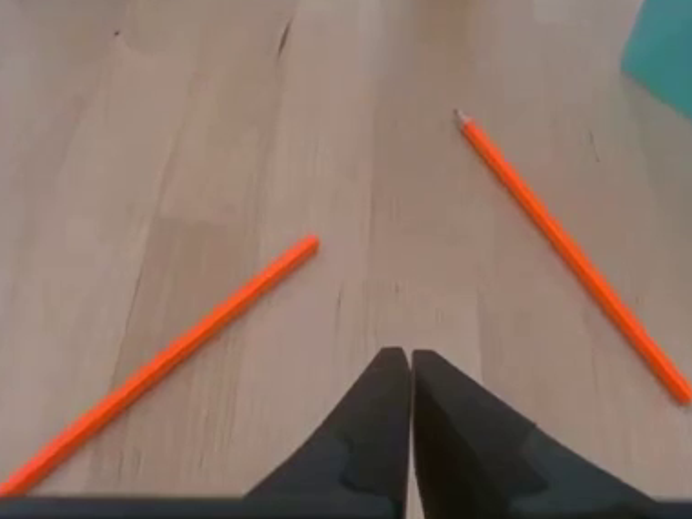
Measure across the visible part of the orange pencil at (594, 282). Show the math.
True size ≈ 17.2 cm
Opposite edges: (456, 111), (690, 401)
Apparent size = sqrt((690 - 456)^2 + (401 - 111)^2) = 373 px
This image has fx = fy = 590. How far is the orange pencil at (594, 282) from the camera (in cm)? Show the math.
Depth = focal length * true size / apparent size = 590 * 17.2 / 373 = 27.2 cm
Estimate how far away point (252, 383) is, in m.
0.225
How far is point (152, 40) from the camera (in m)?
0.317
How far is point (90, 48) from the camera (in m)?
0.310
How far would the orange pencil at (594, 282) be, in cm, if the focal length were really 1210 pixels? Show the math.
Depth = focal length * true size / apparent size = 1210 * 17.2 / 373 = 55.8 cm
